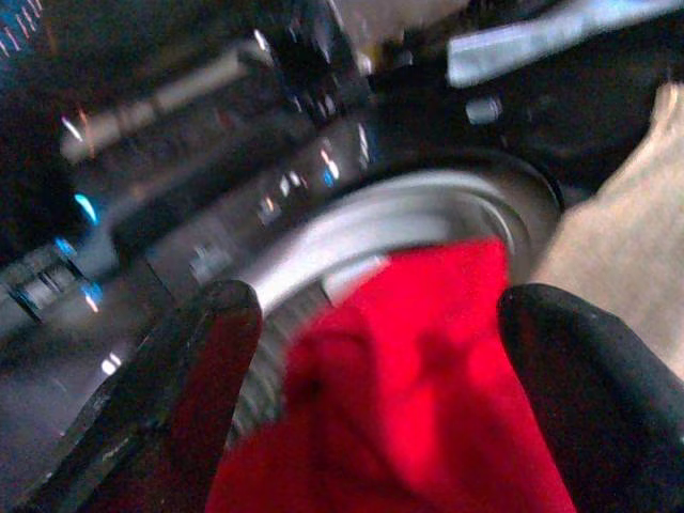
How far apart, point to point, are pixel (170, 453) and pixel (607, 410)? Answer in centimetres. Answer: 6.6 centimetres
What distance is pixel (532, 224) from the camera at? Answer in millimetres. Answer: 431 millimetres
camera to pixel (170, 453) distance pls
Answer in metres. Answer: 0.062 metres
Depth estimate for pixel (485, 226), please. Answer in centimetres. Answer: 51.6 centimetres
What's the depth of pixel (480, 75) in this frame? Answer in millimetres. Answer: 456 millimetres
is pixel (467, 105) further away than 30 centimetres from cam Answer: Yes
